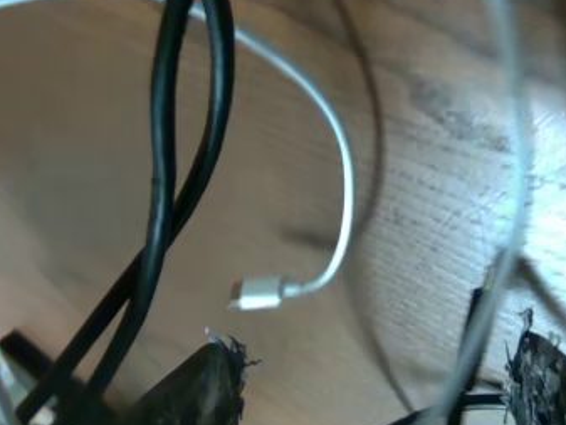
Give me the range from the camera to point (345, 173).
It's roughly 15.9 centimetres from the lens.
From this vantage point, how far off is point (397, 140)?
Roughly 13.9 centimetres.
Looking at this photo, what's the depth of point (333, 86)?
I'd estimate 14.5 centimetres.
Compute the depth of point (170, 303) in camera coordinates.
29.5 centimetres, roughly.
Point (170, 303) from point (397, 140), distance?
About 19.0 centimetres, straight-line.
